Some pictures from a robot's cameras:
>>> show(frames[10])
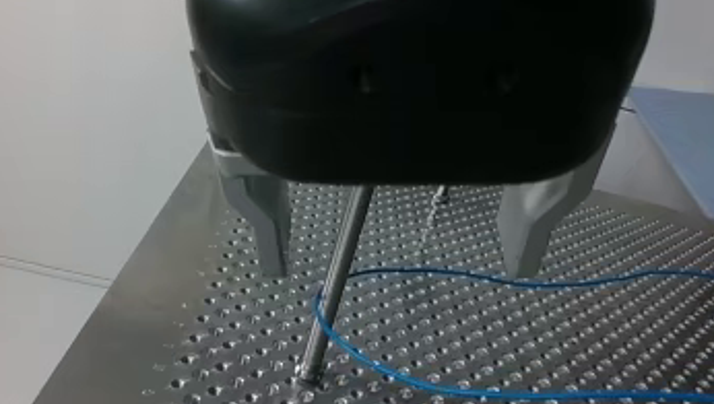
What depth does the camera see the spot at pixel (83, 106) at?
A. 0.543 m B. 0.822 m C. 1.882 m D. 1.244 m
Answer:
D. 1.244 m
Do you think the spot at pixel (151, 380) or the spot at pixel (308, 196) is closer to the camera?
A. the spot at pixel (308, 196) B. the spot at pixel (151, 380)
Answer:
B. the spot at pixel (151, 380)
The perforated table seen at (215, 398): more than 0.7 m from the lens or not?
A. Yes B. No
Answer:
B. No
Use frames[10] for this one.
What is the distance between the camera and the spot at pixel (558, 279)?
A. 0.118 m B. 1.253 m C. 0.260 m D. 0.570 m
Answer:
D. 0.570 m
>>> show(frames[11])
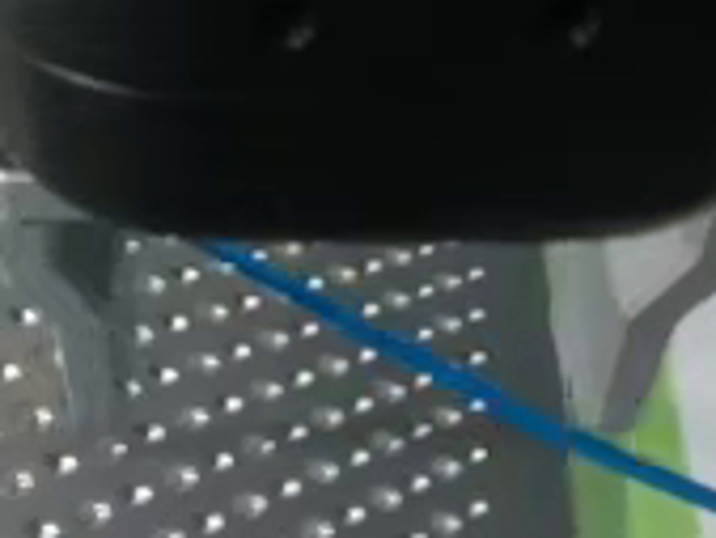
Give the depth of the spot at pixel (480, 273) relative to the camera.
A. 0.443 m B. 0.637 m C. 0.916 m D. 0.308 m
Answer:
A. 0.443 m
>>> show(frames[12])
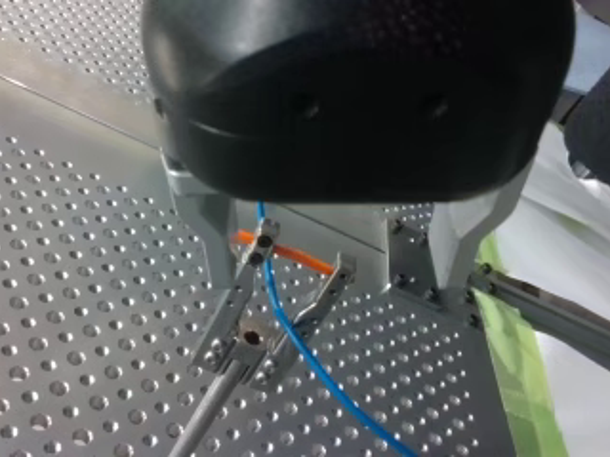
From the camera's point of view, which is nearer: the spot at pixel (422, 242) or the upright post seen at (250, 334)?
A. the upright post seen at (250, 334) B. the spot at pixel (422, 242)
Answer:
A. the upright post seen at (250, 334)
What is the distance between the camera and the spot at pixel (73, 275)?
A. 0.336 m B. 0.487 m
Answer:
A. 0.336 m
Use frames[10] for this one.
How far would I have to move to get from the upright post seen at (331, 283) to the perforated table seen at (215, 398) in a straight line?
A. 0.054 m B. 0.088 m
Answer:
B. 0.088 m
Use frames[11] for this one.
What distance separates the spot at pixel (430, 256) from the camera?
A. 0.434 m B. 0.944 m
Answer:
A. 0.434 m
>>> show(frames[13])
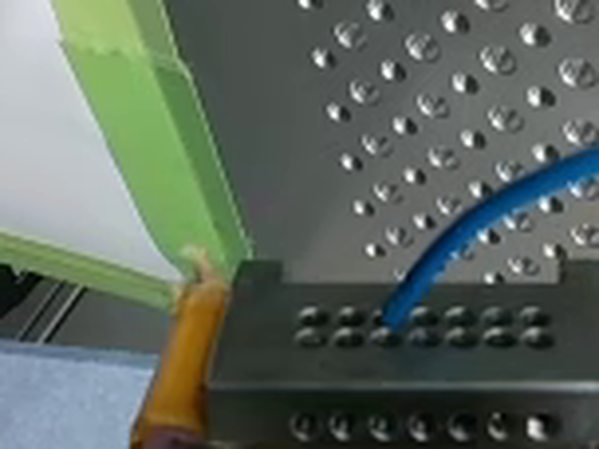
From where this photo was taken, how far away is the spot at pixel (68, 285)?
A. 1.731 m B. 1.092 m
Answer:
B. 1.092 m
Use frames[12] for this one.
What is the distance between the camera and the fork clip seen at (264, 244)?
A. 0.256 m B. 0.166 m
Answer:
B. 0.166 m
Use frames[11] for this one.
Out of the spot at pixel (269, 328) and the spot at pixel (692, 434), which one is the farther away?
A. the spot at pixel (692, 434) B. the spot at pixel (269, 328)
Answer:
A. the spot at pixel (692, 434)
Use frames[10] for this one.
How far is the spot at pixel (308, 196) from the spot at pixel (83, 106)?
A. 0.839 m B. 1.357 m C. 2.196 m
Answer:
A. 0.839 m
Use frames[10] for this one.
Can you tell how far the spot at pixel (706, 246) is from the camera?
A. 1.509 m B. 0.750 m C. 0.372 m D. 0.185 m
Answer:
B. 0.750 m
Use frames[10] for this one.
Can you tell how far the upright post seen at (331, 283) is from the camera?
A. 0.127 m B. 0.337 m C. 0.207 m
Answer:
B. 0.337 m
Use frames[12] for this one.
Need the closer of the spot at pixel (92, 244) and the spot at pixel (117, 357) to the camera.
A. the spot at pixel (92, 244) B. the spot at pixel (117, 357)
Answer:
B. the spot at pixel (117, 357)
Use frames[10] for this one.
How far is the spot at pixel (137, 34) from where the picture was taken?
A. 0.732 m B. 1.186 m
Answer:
B. 1.186 m
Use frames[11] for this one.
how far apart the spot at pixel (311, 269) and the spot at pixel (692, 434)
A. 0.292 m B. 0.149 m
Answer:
B. 0.149 m
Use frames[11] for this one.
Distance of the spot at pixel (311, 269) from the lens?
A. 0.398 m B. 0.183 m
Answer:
A. 0.398 m
